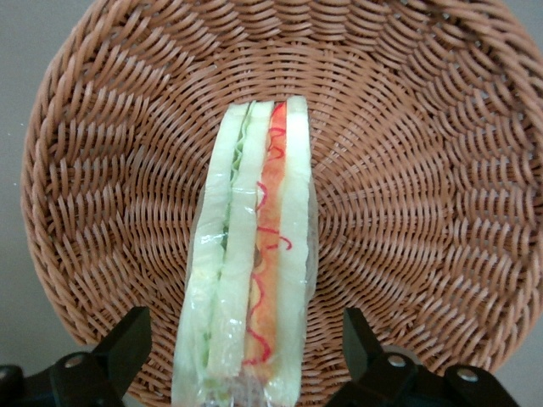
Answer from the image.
Query: Lateral offset, tool tip to the sandwich at (254, 254)?
Result: Right: 4mm.
Query: Depth estimate for the sandwich at (254, 254), please.
Result: 134mm.
